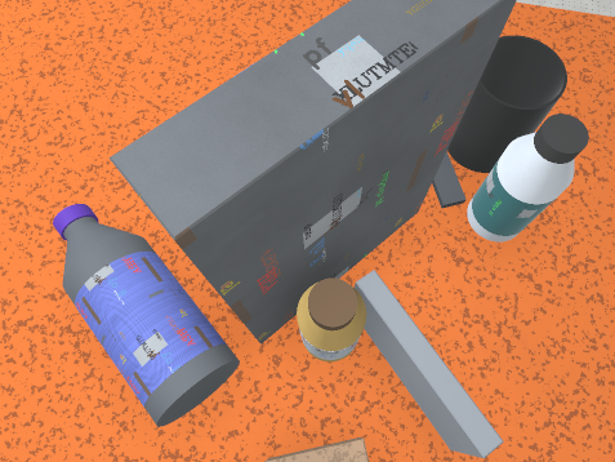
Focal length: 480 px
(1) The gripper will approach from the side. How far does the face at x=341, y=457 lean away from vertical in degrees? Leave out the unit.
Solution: 90
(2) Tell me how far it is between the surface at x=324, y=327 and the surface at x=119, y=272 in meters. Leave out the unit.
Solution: 0.156
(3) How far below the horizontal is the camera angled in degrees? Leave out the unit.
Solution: 68
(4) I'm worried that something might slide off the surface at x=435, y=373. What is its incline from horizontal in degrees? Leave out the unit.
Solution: 1
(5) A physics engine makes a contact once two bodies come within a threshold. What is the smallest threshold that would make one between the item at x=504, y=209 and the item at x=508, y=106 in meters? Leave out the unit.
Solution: 0.018
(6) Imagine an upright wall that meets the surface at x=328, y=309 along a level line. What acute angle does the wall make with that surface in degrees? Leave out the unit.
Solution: 90
